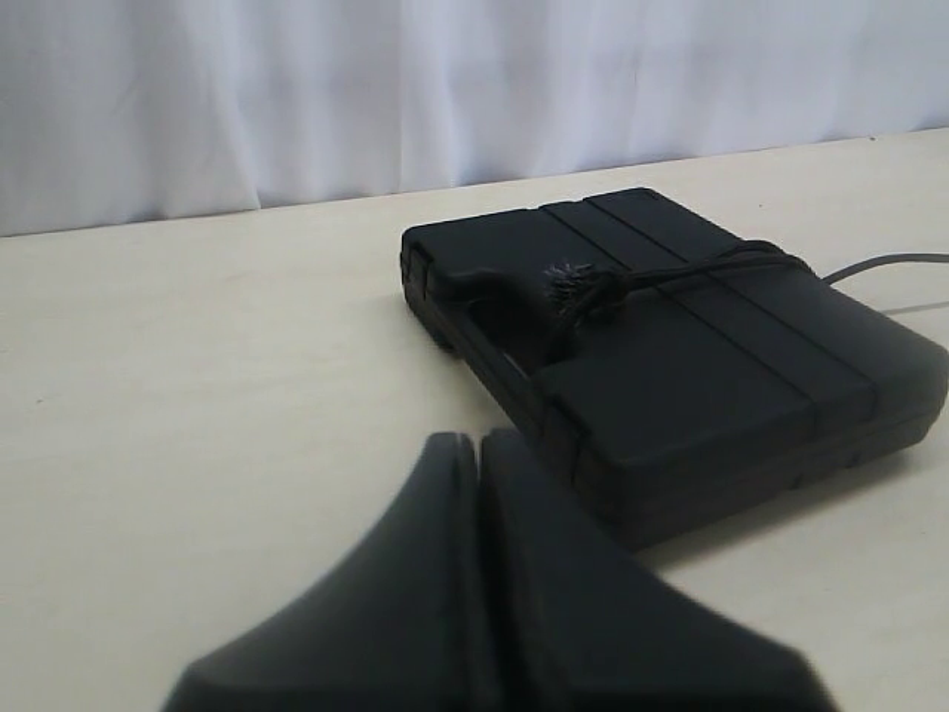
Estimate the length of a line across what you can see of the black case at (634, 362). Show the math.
Real size ≈ 28.8 cm
Opposite edges: (405, 234), (831, 472)
Size in the image = √((831 − 405)² + (472 − 234)²) = 488 px
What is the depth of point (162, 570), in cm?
33.1
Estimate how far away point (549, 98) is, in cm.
69.1
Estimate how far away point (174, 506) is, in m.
0.362
